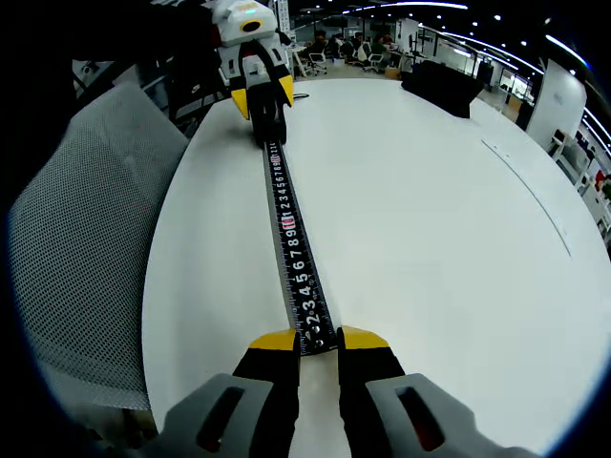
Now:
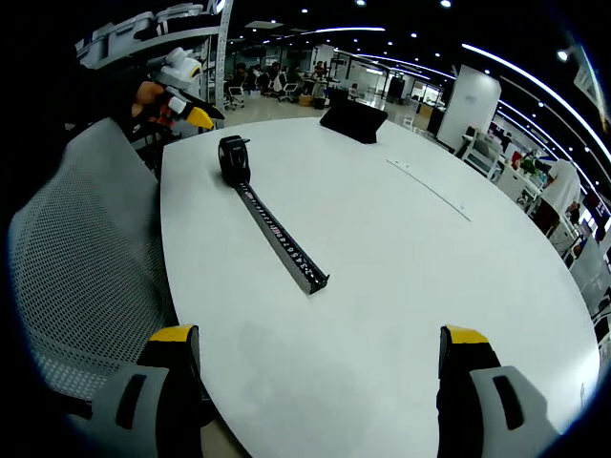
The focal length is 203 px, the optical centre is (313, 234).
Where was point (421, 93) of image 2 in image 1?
[510, 83]
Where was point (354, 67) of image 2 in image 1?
[441, 45]
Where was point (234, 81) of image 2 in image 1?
[314, 47]
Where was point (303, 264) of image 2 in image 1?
[308, 302]
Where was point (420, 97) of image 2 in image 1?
[509, 88]
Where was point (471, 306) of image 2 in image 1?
out of view
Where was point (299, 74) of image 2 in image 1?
[384, 46]
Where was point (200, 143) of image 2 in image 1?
hidden
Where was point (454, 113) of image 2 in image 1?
[543, 110]
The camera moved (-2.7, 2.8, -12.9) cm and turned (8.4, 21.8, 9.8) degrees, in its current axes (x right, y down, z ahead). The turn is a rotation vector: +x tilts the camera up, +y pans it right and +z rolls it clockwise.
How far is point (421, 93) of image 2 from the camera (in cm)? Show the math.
In image 1: (510, 83)
Lens distortion: too large to triangulate
Estimated depth ≈ 428.5 cm
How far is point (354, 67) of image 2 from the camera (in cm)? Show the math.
In image 1: (441, 45)
Lens distortion: too large to triangulate
Estimated depth ≈ 433.3 cm
